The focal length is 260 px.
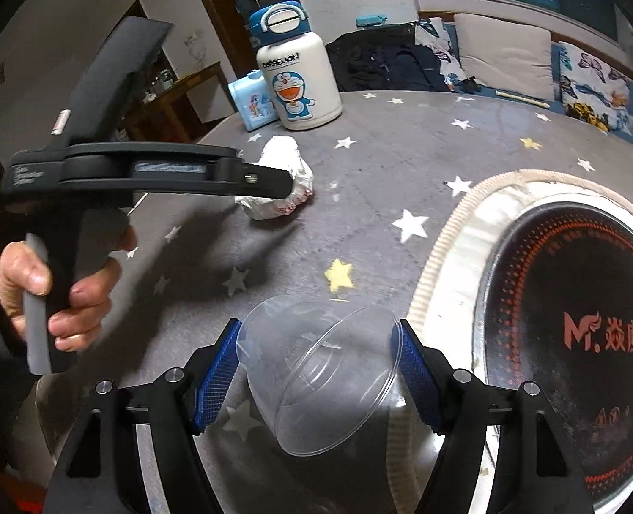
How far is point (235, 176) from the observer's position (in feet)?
0.349

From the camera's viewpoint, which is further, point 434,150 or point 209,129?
point 209,129

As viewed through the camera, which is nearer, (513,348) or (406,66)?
(513,348)

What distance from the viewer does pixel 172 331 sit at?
6.77 inches

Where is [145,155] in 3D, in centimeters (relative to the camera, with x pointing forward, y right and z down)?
(8.2, -6.9, -4.1)

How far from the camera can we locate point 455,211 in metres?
0.166

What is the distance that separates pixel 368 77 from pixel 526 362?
1329mm

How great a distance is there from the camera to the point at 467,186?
176 mm

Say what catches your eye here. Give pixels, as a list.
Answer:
- clear plastic cup [320,376]
- round cooktop [570,341]

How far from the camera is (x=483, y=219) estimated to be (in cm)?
15.5

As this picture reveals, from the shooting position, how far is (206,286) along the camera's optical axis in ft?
0.621

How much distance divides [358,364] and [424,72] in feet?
4.441

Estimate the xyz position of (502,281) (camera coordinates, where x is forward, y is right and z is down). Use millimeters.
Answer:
(127, 112, 15)

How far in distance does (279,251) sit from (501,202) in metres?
0.175

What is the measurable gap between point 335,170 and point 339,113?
0.435 ft

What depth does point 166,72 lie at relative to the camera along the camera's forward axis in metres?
1.791

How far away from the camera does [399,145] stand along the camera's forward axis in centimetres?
23.1

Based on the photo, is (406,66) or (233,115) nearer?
(233,115)
